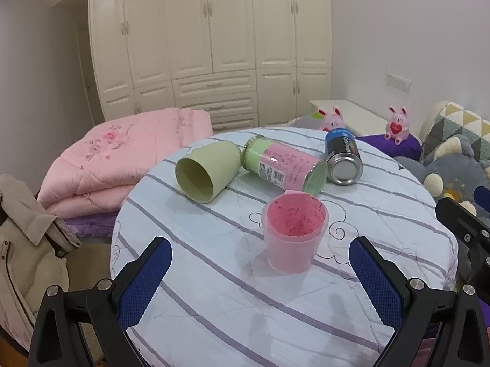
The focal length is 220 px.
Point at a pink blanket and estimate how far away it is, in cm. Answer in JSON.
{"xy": [93, 176], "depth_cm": 70.9}
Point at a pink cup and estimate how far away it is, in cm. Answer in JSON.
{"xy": [295, 218], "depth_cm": 23.1}
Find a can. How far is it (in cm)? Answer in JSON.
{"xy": [344, 162], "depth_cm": 32.1}
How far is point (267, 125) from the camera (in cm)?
217.3
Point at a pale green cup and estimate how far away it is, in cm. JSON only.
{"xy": [202, 184], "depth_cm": 36.0}
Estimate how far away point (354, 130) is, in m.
1.171
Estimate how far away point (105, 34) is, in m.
1.294
